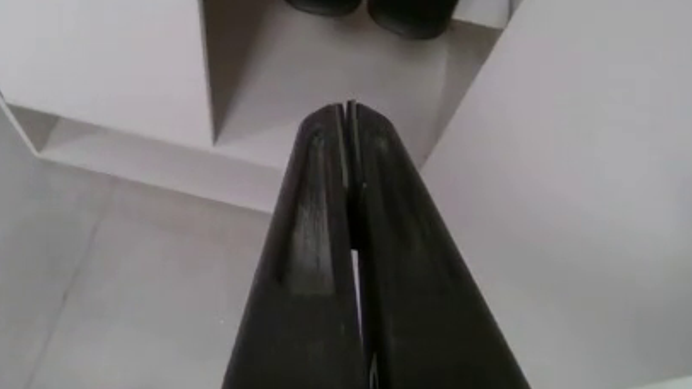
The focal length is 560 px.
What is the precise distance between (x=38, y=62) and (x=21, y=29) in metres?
0.05

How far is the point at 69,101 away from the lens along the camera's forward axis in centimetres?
60.6

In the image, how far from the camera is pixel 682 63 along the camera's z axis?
0.29 m

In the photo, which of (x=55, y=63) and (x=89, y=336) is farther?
(x=89, y=336)

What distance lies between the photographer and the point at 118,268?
32.53 inches

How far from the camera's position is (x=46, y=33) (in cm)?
50.9

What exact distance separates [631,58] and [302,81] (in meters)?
0.48

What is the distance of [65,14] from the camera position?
19.03 inches

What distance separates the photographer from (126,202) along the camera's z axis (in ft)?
2.81

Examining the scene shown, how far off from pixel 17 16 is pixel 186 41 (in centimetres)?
16.7

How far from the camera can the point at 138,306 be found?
2.646 feet

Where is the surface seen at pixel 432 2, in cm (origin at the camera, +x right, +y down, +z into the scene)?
(8.1, -18.4, 52.8)

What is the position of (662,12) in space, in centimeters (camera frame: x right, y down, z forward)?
(16.3, -9.4, 29.3)

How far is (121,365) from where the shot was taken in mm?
772

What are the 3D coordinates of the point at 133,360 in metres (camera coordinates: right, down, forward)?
(-0.297, 0.231, 0.777)

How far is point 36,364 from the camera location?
0.76m

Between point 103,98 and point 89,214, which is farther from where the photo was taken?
point 89,214

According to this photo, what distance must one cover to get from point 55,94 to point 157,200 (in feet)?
0.96

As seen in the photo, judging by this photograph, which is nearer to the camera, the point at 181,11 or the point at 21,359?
the point at 181,11

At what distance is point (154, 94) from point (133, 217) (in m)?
0.34

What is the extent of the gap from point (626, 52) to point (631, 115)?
3.8 cm
